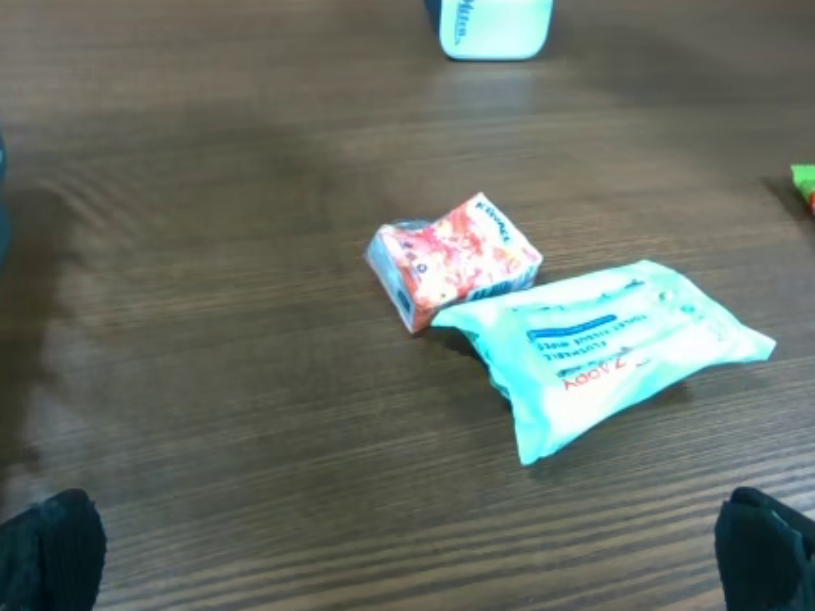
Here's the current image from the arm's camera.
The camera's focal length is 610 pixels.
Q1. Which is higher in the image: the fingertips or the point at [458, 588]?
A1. In the image, the fingertips appear higher than the point at [458, 588].

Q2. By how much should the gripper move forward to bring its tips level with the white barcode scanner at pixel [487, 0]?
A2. That'd be 17.3 in.

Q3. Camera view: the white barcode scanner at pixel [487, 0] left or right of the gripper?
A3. Right, that's it.

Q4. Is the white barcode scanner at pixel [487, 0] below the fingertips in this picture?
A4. No.

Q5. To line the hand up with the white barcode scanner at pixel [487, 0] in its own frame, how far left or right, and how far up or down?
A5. Move 2.1 in right and 3.0 in up.

